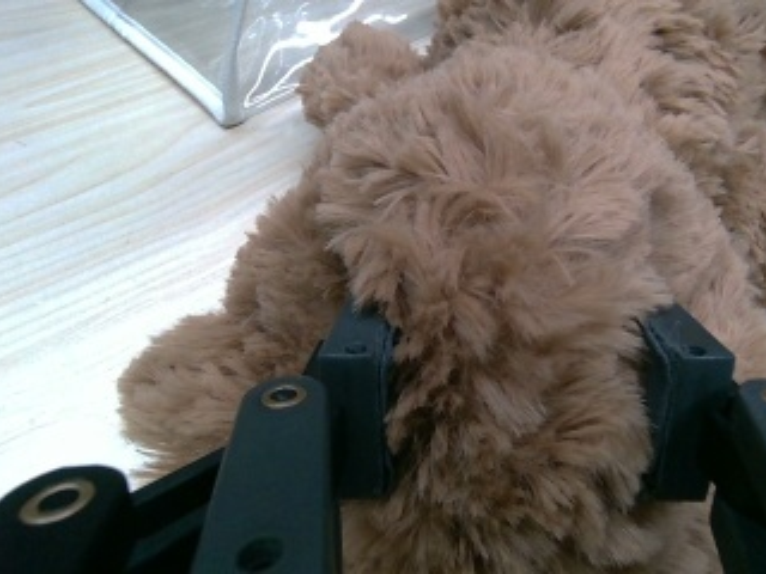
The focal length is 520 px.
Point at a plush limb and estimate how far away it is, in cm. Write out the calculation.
Pixel: (367, 58)
Endpoints: (302, 95), (400, 39)
Apparent size = √((400 - 302)² + (95 - 39)²) = 113 px
Actual size ≈ 4.3 cm
Depth = focal length × actual size / apparent size = 520 × 4.3 / 113 = 19.8 cm
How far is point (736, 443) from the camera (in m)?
0.068
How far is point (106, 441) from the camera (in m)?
0.166
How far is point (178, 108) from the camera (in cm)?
24.9
